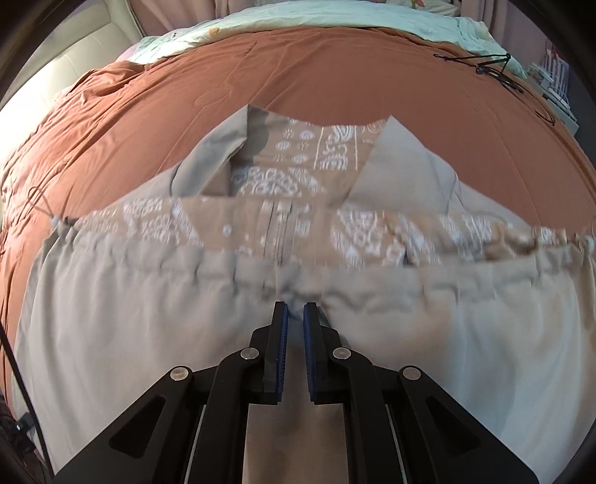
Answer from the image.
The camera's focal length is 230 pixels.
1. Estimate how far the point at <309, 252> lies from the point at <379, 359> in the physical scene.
Around 7.3 cm
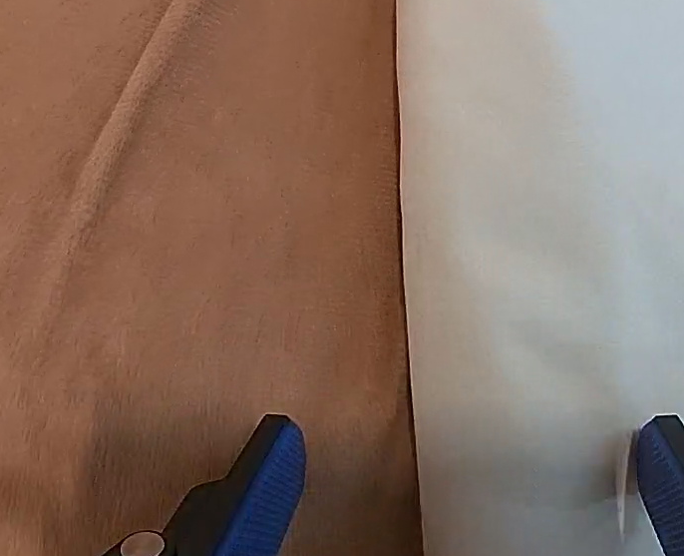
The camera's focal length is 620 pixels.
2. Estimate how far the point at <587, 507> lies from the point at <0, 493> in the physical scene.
Around 11.1 cm
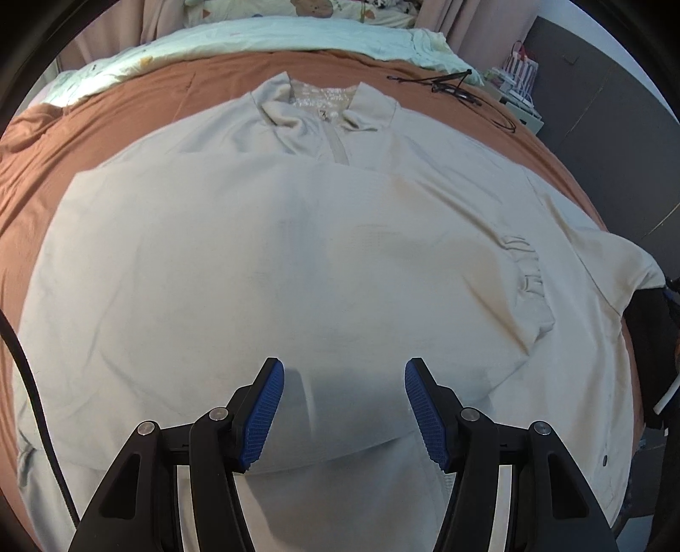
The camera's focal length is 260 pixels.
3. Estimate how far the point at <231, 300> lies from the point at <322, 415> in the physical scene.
Around 8.0 cm
